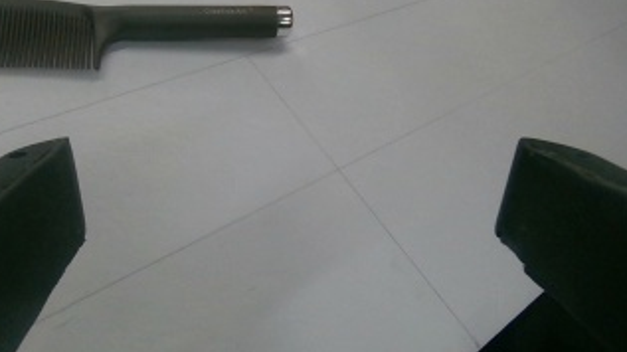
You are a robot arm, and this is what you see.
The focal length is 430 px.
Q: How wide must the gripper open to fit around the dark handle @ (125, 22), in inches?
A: The width across the dark handle @ (125, 22) works out to 0.7 inches.
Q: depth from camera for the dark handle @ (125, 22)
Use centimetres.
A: The range from the camera to the dark handle @ (125, 22) is 24.1 centimetres.
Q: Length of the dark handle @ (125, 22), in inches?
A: The estimated length of the dark handle @ (125, 22) is 4.4 inches.
